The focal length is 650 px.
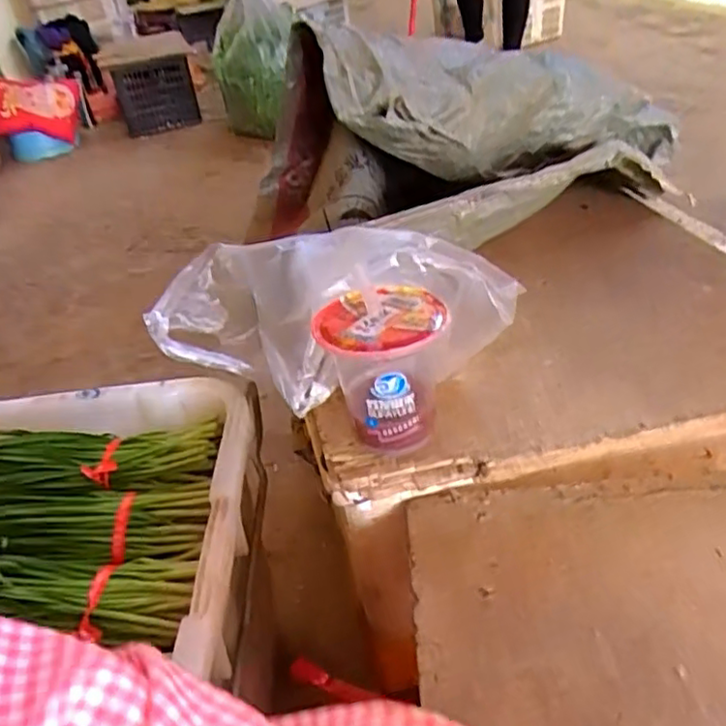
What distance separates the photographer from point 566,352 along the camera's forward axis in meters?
0.537

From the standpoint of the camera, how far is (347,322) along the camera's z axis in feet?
1.429

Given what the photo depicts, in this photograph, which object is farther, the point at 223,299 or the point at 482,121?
the point at 482,121

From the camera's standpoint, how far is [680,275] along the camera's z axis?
2.090ft

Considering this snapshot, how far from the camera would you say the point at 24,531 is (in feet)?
1.892

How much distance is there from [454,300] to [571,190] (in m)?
0.407

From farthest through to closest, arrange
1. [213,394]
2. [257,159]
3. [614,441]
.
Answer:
1. [257,159]
2. [213,394]
3. [614,441]

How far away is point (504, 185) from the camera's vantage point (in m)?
0.625

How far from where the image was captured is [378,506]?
0.510 m

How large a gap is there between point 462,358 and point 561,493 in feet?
0.419

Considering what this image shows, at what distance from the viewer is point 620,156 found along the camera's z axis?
2.239 feet

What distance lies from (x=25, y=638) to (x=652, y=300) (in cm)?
55.7

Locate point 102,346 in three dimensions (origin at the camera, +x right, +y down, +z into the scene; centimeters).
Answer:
(-62.3, -4.0, 155.2)

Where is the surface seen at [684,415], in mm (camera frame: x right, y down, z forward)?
(224, 37, 452)

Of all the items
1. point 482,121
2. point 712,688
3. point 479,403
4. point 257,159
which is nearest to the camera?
point 712,688

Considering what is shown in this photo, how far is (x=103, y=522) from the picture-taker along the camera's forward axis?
58.7 centimetres

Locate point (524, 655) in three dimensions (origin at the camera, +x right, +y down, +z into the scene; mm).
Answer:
(97, 177, 392)

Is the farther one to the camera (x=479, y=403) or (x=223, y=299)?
(x=223, y=299)

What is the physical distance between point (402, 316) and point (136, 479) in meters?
0.352

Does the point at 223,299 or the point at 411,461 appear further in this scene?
the point at 223,299

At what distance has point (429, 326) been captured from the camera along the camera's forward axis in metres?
0.414

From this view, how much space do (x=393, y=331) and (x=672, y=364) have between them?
247 mm

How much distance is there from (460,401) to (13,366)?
1.273 metres
